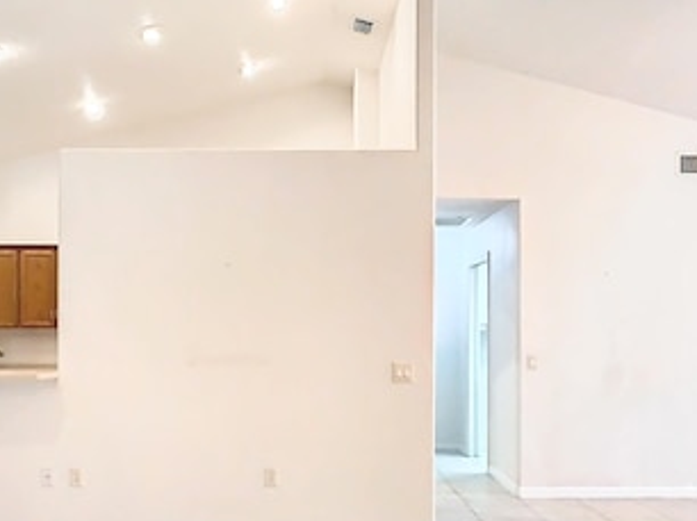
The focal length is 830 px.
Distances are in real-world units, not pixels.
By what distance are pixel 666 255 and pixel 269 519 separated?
12.6 feet

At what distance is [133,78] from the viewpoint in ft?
22.2

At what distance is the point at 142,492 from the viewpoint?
474 cm

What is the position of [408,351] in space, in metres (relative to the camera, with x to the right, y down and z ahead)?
(0.35, 0.54, 4.87)

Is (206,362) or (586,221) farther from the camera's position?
(586,221)

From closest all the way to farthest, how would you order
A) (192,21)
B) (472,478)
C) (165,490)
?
1. (165,490)
2. (192,21)
3. (472,478)

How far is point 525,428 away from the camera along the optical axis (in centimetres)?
651

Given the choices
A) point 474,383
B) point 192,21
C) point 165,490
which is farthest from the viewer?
point 474,383

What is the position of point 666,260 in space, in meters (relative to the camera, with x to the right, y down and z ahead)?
(2.49, 0.01, 6.66)

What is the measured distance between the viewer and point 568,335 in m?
6.58

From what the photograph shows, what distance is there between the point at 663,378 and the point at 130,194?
14.2 ft

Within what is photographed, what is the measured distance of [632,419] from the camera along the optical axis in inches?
257

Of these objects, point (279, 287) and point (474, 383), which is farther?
point (474, 383)

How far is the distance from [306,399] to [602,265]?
9.80 ft

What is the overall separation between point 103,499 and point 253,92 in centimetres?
452

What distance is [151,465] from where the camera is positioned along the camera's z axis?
15.6 feet

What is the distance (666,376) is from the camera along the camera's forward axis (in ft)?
21.5

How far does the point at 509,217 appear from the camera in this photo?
6945 millimetres

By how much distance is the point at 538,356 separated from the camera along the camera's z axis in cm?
657

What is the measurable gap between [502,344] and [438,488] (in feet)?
4.39

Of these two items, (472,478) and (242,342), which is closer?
(242,342)

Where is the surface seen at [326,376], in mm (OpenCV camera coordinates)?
(-130, 689, 4847)

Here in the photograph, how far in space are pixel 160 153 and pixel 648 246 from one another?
12.8ft
